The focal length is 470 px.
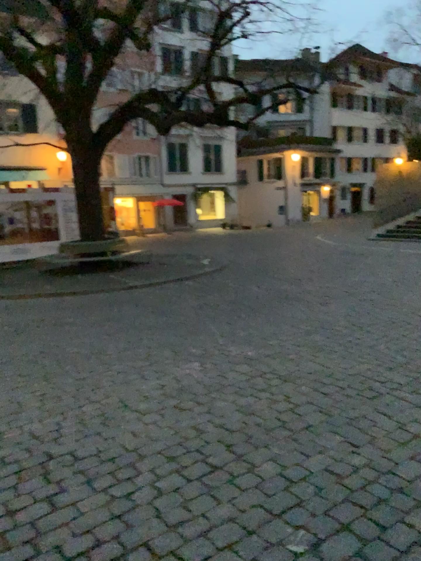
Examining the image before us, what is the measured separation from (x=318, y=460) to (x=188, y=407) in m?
1.07

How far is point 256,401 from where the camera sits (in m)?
3.35

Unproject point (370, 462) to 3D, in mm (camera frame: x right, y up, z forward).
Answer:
(850, -994, 2475)

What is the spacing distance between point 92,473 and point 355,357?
2.58 meters

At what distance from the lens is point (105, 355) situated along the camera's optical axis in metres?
4.74

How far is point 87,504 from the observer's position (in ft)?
7.41

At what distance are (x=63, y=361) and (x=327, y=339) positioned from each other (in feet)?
8.68

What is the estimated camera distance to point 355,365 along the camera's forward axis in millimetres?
3971

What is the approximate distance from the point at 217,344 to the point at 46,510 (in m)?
2.85

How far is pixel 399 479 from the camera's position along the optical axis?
2.32 meters

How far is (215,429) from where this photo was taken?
294 centimetres

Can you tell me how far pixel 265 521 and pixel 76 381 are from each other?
238 centimetres

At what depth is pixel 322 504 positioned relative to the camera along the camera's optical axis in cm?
215

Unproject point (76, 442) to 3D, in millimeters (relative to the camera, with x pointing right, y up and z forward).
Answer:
(-817, -1036, 2881)

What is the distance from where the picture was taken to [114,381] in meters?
3.94

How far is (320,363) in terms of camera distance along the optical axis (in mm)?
4082

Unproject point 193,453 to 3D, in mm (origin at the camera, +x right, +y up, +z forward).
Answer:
(-94, -1016, 2654)
